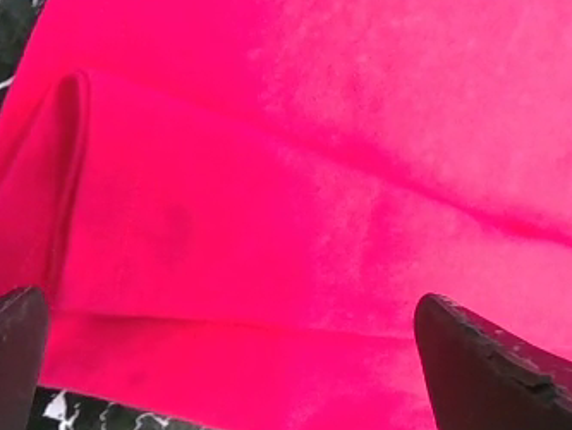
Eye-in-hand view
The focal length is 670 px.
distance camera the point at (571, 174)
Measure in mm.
Roughly 262 mm from the viewpoint.
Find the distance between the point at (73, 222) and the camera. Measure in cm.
15.5 cm.
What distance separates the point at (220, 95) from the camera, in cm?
Its depth is about 18.8 cm.
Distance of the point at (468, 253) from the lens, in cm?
I'd estimate 22.4 cm.
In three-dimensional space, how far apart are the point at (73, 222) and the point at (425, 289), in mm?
About 114 mm.
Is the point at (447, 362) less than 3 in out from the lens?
no
